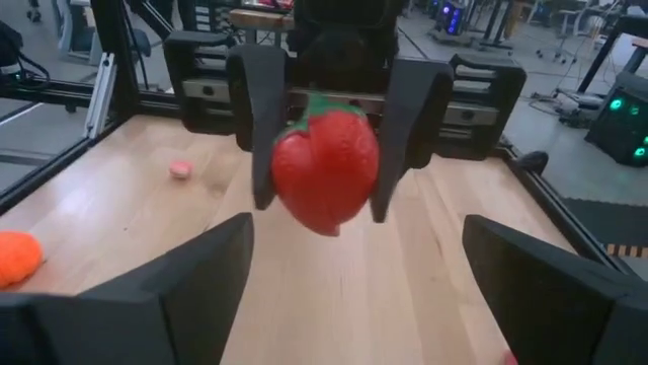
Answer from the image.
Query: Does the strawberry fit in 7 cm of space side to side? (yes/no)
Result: yes
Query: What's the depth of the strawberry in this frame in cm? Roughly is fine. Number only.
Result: 12
